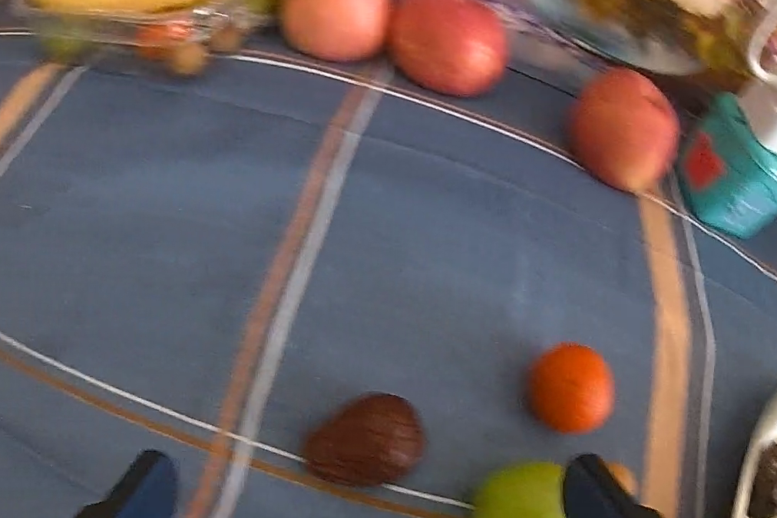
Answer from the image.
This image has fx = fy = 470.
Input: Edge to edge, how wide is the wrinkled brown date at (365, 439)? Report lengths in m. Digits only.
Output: 0.042
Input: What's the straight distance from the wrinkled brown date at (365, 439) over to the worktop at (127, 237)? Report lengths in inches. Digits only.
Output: 5.7
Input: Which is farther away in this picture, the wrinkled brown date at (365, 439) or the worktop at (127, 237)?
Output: worktop
